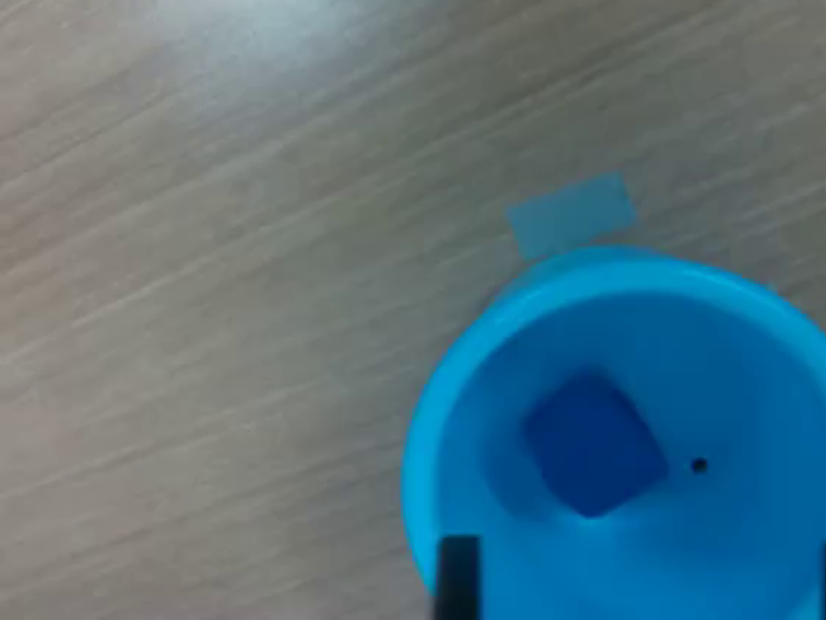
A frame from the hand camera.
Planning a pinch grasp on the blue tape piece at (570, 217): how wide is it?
I'd say 0.017 m.
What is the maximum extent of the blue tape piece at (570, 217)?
close to 0.032 m
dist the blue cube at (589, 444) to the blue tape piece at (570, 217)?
roughly 0.065 m
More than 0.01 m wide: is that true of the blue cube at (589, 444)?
yes
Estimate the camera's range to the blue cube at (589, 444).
0.258 m or so.
